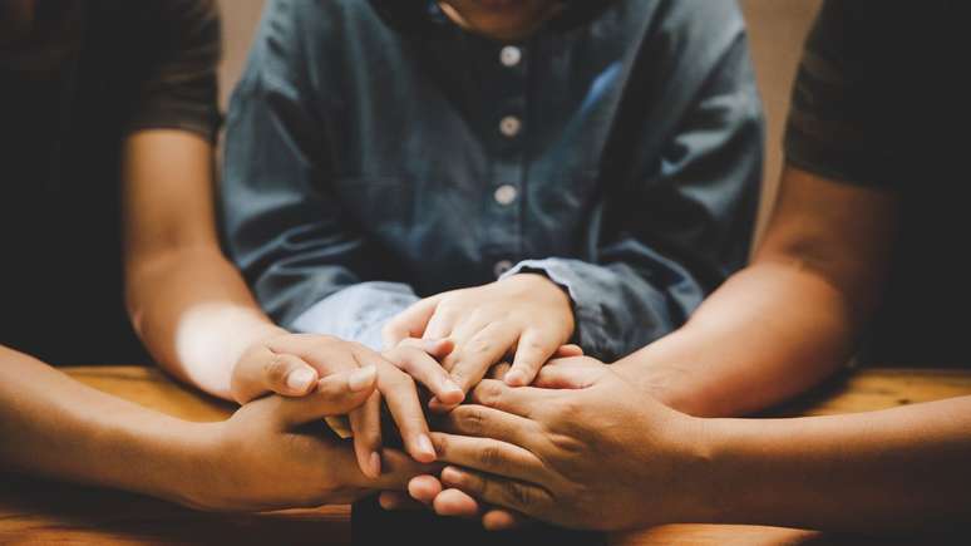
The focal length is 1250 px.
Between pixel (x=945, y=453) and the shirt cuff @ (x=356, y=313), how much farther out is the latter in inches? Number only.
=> 6.1
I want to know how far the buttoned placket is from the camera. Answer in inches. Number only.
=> 36.3
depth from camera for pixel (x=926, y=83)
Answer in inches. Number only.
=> 33.9
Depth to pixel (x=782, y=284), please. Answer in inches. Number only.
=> 33.7
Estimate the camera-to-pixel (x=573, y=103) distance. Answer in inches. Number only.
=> 36.5
